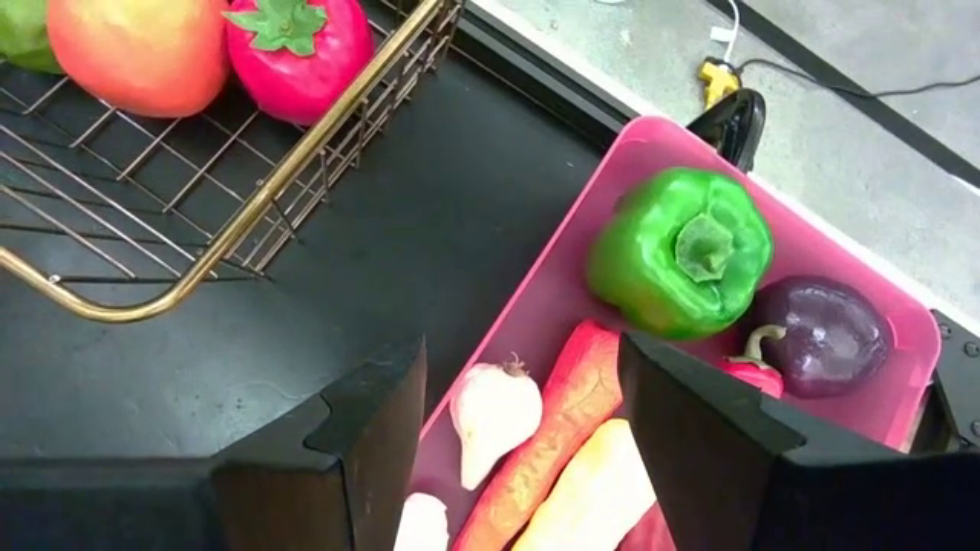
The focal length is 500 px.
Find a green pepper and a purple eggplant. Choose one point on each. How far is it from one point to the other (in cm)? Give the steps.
Green pepper: at (682, 247), depth ~ 21.5 cm
Purple eggplant: at (832, 351), depth ~ 23.5 cm
Offset in the image plane ~ 9.3 cm
Depth offset = 23.5 - 21.5 = 2.0 cm
Distance = sqrt(offset in the image plane**2 + depth offset**2) = sqrt(9.3**2 + 2.0**2) = 9.5 cm
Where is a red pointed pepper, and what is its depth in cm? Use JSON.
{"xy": [770, 377], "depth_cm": 23.1}
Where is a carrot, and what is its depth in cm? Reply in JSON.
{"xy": [579, 395], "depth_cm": 23.8}
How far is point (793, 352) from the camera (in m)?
0.237
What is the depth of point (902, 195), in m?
1.386
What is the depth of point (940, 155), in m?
1.434
